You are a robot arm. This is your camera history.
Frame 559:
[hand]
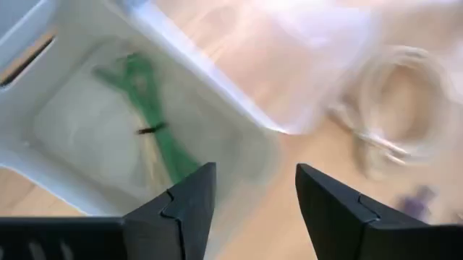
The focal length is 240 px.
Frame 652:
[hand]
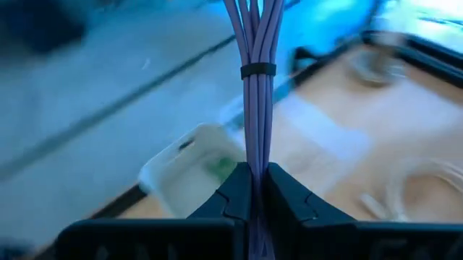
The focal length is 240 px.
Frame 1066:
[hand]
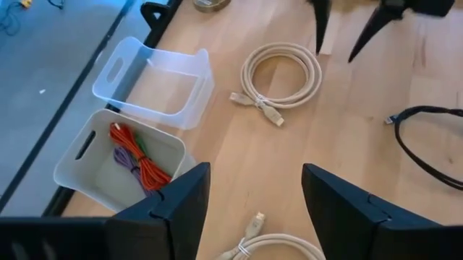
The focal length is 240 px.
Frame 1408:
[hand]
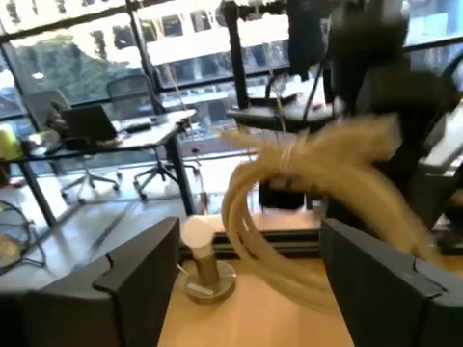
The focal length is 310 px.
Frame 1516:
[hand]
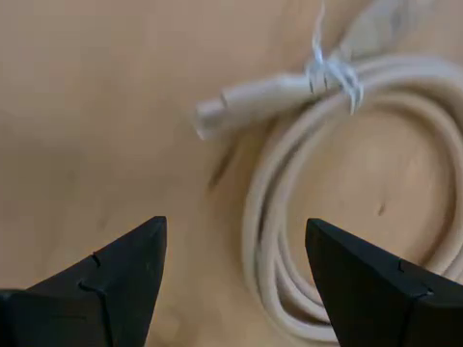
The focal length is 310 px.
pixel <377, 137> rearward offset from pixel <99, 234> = 35 mm
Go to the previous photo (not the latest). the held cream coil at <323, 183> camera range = 232 mm
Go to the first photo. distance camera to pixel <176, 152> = 245 mm
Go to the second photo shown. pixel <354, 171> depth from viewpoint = 385 mm
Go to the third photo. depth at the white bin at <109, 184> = 429 mm
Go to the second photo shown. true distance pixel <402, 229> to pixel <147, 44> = 2387 mm
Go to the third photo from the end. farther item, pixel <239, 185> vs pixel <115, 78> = pixel <115, 78>
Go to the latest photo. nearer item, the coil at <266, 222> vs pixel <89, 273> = pixel <89, 273>
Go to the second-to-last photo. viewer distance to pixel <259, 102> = 1252 mm
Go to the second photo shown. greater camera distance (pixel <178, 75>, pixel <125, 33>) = pixel <125, 33>
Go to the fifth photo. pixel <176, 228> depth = 131 mm
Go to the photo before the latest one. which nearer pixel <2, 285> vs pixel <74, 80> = pixel <2, 285>
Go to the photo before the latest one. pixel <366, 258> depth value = 78 mm
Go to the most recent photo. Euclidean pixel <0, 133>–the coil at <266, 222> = 105 mm
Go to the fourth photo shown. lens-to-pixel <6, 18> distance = 3196 mm
